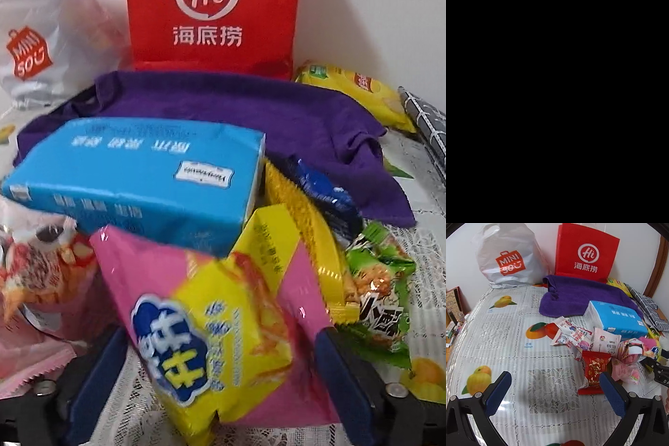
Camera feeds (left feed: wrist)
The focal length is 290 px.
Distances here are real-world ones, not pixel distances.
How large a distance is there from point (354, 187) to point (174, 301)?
0.538 feet

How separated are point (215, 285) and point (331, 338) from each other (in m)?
0.044

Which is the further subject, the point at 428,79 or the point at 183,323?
the point at 428,79

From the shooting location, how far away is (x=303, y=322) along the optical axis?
10.0cm

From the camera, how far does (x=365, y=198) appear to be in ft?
0.671

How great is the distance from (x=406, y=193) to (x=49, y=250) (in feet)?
0.914

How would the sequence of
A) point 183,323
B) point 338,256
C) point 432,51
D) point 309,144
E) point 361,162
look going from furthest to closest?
1. point 432,51
2. point 309,144
3. point 361,162
4. point 338,256
5. point 183,323

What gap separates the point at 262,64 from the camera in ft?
1.115

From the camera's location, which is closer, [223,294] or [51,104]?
[223,294]

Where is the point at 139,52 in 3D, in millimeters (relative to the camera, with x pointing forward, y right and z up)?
(362, -120, 252)

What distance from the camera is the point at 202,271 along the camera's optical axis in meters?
0.094

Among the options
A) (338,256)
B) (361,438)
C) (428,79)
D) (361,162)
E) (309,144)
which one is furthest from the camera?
(428,79)

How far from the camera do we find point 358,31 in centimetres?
37.0

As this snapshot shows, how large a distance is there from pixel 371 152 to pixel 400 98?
0.222 m

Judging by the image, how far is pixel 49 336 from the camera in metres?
0.111

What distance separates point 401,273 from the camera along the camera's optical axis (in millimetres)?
116

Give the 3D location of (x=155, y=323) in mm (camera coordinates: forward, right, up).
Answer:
(91, -22, -33)

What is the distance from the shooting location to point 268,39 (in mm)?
313

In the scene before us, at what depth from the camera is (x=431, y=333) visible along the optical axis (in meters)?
0.137

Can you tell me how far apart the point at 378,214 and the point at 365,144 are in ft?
0.206

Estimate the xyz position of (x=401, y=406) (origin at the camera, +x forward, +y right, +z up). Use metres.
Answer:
(0.056, 0.049, -0.047)

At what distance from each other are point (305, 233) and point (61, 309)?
109 mm

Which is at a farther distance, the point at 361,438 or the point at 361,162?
the point at 361,162
